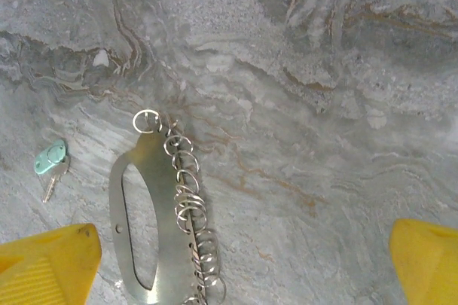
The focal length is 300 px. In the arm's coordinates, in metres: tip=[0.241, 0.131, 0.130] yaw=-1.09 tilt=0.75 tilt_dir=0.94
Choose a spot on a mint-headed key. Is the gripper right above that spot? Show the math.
Mint-headed key: at (50, 158)
Where the gripper would land: (309, 210)
Gap right in the picture ≈ -0.254 m
Gap up in the picture ≈ 0.048 m
Picture right, in the arm's axes = (cos(yaw), sin(yaw)) = (cos(-1.09), sin(-1.09)) = (0.462, -0.887)
Picture up, in the arm's axes = (-sin(yaw), cos(yaw)) = (0.887, 0.462)
Move = gap right * picture right + gap up * picture up = -0.254 * (0.462, -0.887) + 0.048 * (0.887, 0.462) = (-0.075, 0.247) m
Goal = tip + move = (0.241, 0.131) + (-0.075, 0.247) = (0.166, 0.378) m
Length of the move = sqrt((-0.075)^2 + 0.247^2) = 0.258 m
Lined up (within 0.02 m)? 0.258 >= 0.02, so no
